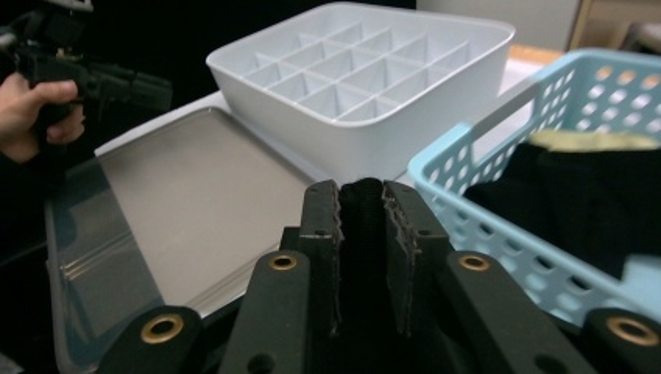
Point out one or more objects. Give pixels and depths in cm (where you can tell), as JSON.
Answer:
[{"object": "white box", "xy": [367, 70], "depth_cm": 39.2}, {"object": "sock", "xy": [360, 204]}, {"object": "basket", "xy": [482, 133], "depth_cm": 23.2}, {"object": "tray", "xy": [203, 194], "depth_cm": 35.3}]

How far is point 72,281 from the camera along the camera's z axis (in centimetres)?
29.1

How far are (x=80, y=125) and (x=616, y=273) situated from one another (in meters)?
0.514

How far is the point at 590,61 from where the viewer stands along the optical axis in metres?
0.268

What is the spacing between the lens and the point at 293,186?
1.104ft

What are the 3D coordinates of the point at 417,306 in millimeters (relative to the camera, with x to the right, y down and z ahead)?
(20, 27, 76)

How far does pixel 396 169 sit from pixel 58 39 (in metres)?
0.360

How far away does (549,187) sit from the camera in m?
0.212

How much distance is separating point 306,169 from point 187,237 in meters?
0.133

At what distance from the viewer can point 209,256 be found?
0.943ft

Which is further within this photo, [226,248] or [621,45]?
[621,45]

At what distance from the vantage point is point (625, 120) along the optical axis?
26.9 cm

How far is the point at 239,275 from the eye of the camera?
0.266 m

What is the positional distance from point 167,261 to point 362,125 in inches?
7.94

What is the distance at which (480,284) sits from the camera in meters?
0.061

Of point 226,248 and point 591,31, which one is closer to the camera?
point 226,248

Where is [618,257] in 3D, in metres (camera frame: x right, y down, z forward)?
(0.177, 0.044, 0.206)

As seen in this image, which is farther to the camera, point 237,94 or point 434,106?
point 237,94
